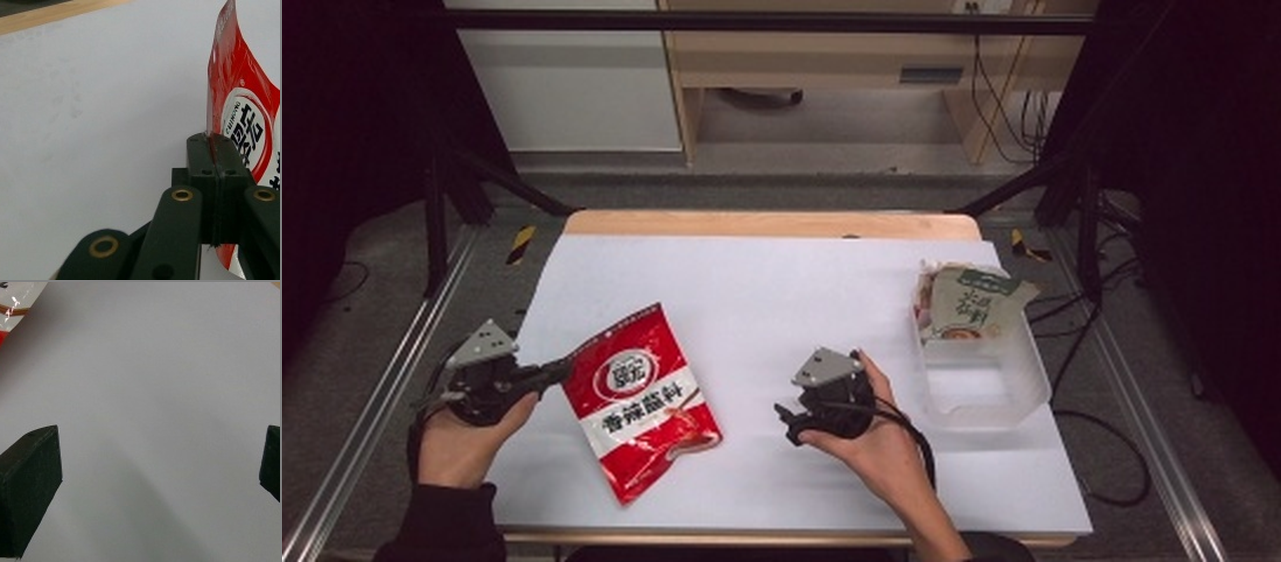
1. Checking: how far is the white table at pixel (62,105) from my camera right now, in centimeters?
about 28.3cm
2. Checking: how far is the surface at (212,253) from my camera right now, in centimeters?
about 18.0cm
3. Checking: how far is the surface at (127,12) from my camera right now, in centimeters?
about 38.5cm
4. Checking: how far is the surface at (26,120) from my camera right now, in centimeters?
about 27.5cm
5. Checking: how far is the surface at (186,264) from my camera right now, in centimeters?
about 4.9cm
